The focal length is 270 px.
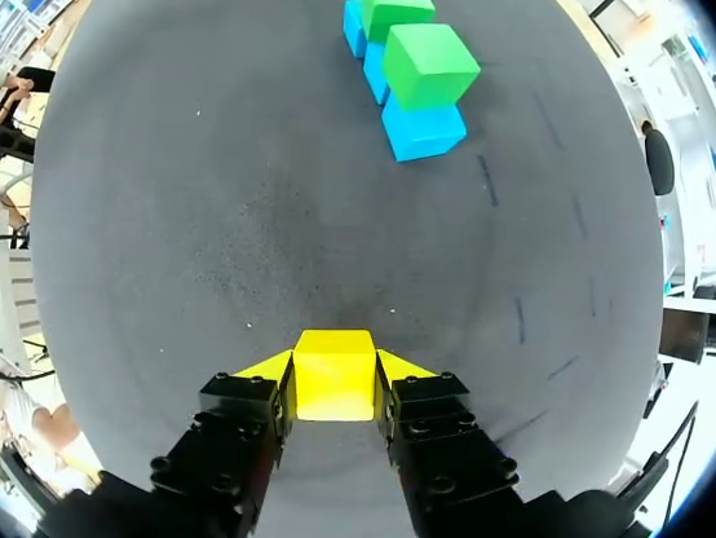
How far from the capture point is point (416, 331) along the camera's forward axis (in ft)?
0.468

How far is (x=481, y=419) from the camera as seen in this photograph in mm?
150

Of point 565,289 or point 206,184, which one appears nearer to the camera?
point 206,184

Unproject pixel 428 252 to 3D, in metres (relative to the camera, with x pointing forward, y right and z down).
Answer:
(0.141, 0.037, -0.008)

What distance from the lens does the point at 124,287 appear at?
0.125 metres

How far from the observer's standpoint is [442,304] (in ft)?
0.471

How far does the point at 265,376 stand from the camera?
77mm

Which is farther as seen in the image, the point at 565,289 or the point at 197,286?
the point at 565,289

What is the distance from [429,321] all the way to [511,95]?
0.168 meters

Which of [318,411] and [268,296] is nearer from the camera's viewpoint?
[318,411]

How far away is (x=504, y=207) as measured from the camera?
0.145 m

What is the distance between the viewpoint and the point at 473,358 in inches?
5.79

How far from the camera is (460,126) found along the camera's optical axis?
0.362 ft

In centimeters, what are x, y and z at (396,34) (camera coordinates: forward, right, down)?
(7.6, 1.7, -9.1)

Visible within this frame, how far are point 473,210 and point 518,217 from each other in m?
0.035

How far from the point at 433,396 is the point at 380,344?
74 millimetres

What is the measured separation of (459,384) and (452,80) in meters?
0.109

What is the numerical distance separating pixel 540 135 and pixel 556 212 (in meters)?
0.057

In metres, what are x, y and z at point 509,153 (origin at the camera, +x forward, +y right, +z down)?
(0.145, 0.099, -0.073)

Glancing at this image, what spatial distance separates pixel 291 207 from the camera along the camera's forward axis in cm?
13.4

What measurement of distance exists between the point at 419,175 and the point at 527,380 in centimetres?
15.6
